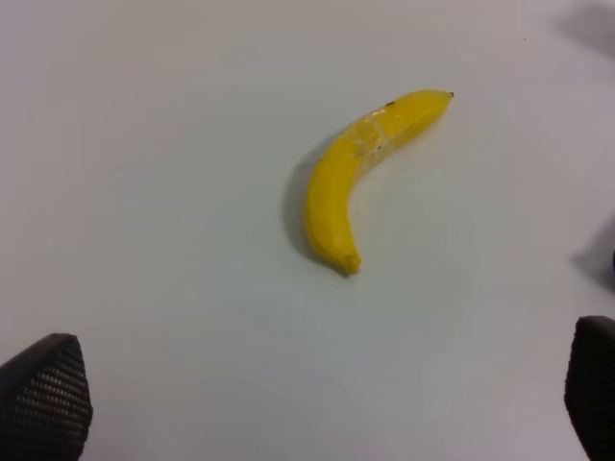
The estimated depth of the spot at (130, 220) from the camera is 42 cm.
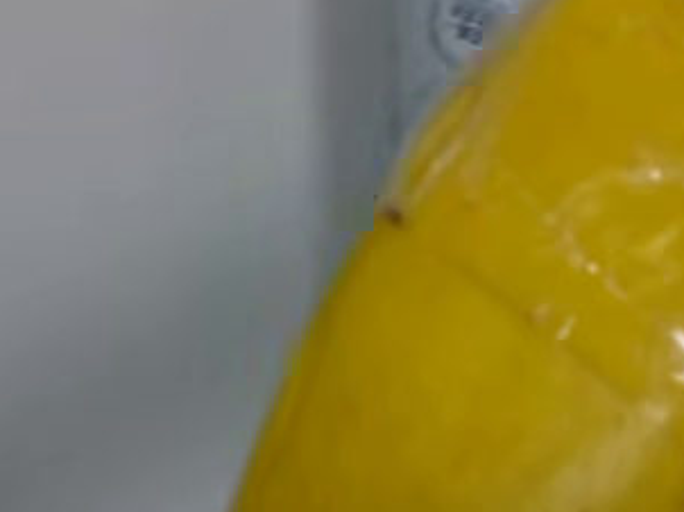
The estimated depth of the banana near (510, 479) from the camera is 8 cm.
